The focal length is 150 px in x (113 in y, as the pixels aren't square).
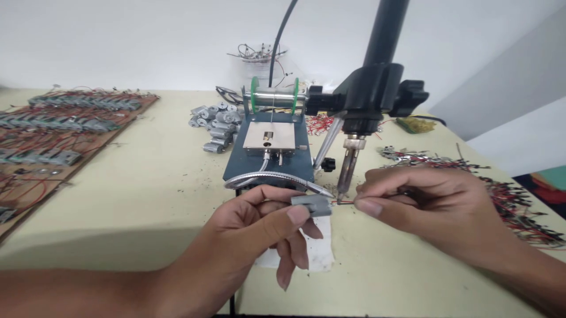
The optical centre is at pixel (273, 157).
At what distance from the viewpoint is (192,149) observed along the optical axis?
301mm

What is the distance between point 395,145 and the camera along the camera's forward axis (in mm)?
299

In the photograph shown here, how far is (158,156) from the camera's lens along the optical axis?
0.29 metres

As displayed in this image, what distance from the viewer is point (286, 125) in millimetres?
193

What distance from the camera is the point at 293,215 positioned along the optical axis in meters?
0.11

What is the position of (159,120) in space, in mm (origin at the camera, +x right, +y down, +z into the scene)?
(-286, -124, 363)

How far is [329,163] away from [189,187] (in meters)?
0.23

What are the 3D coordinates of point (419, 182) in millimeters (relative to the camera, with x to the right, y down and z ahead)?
(111, 25, 109)

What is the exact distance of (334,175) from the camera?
0.26 metres

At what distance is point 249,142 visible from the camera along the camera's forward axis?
182mm

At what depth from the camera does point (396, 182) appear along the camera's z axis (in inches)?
4.37

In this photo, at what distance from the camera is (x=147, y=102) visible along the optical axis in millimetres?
411

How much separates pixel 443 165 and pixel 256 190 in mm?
339

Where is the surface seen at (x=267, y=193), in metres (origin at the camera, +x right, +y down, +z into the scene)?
(-0.005, 0.047, 0.145)
